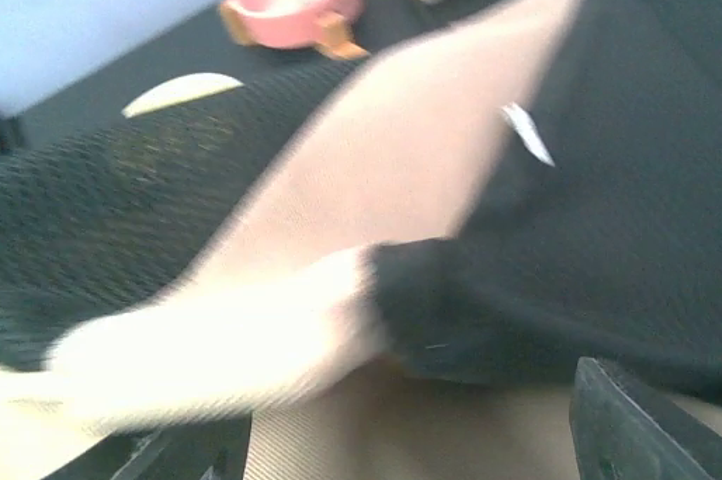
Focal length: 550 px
What's the z-distance of the tan canvas near 415,181 from the camera? 18.8 centimetres
